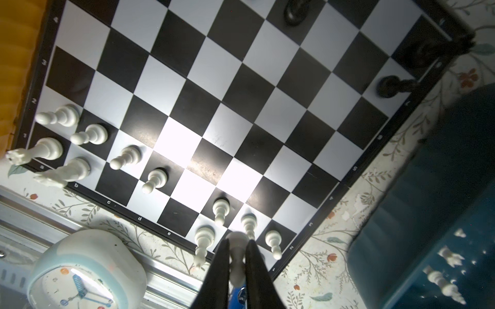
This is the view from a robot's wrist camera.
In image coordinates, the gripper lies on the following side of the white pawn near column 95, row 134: right.
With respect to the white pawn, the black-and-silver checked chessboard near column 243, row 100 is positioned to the right in the frame.
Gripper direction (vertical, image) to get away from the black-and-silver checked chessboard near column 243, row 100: down.
